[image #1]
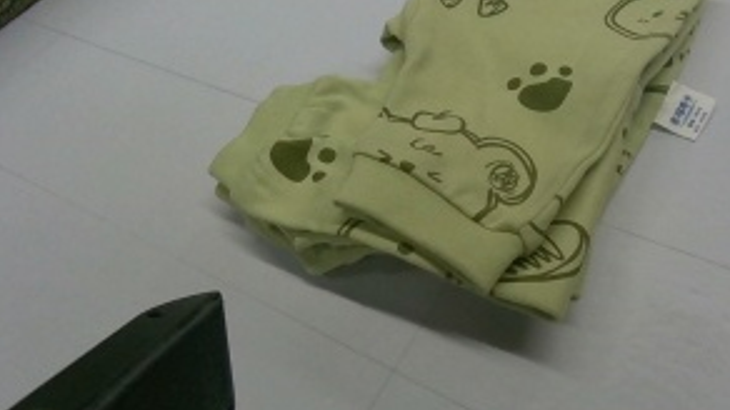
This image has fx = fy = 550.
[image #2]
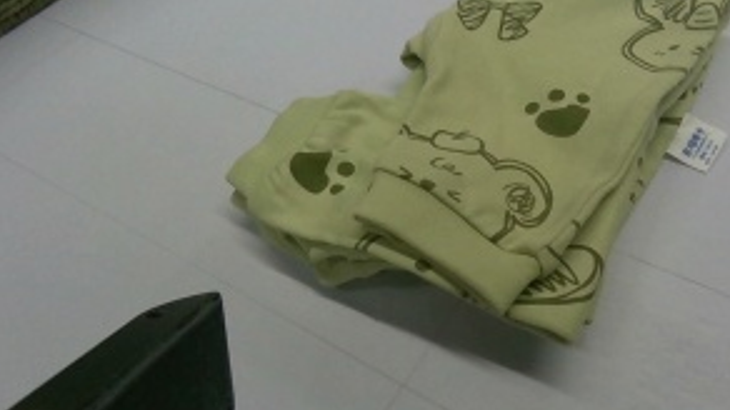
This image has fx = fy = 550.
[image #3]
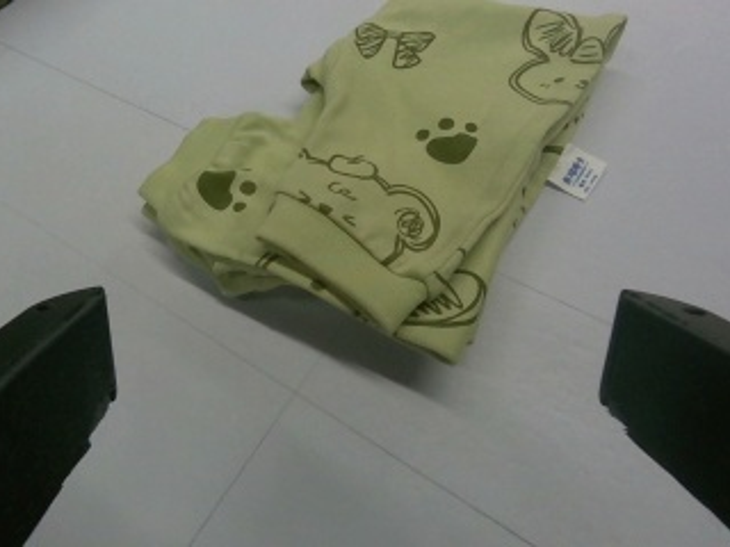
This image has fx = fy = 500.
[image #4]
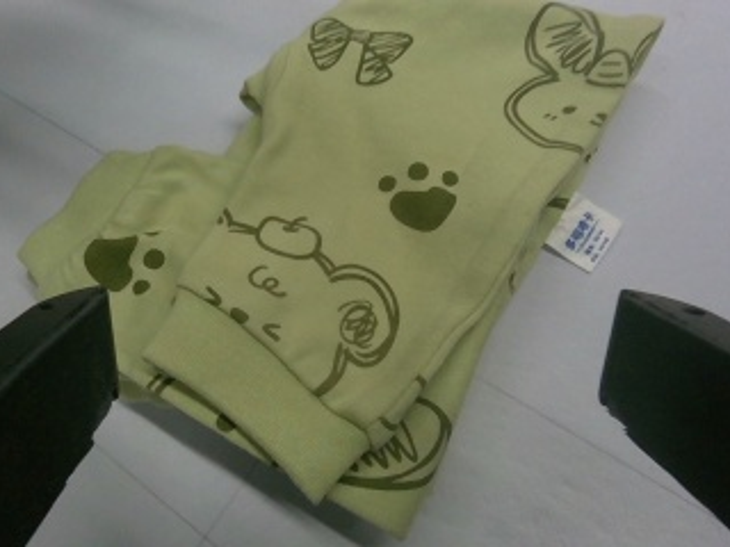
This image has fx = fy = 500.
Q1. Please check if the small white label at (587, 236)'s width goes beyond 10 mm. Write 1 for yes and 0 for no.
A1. 1

